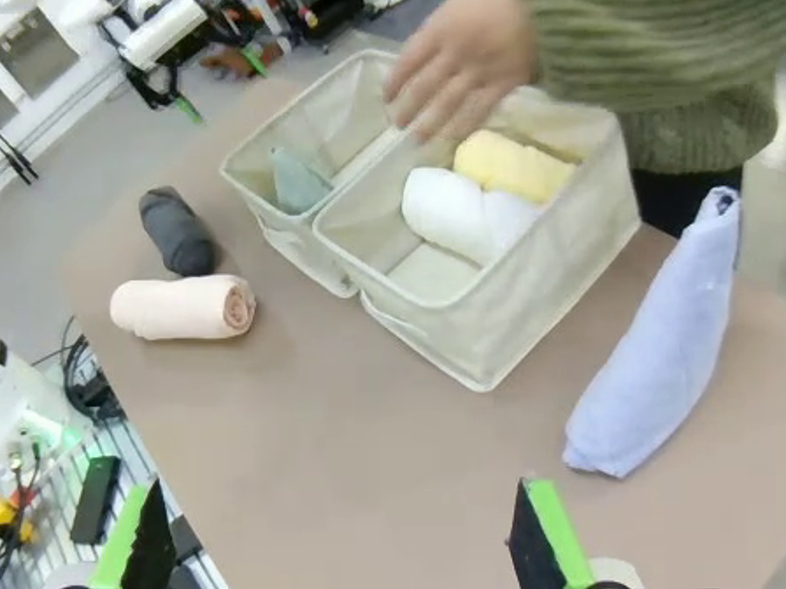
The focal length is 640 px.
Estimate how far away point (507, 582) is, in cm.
50.6
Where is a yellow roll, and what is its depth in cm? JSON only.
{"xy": [499, 163], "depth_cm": 68.7}
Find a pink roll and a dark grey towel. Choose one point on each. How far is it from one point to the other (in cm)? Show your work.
Pink roll: at (199, 307), depth ≈ 78.0 cm
Dark grey towel: at (172, 225), depth ≈ 91.6 cm
Difference across the image ≈ 14.4 cm
Depth difference = 91.6 − 78.0 = 13.6 cm
Total distance = √(difference across the image² + depth difference²) = √(14.4² + 13.6²) = 19.8 cm
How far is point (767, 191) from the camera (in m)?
1.58
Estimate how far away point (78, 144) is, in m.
3.80
